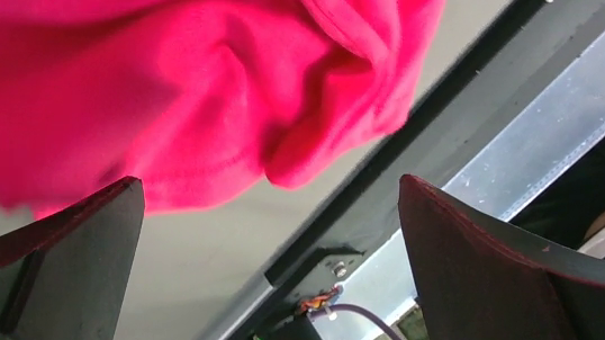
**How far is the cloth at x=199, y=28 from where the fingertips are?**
0.057 metres.

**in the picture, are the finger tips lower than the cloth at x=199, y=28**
Yes.

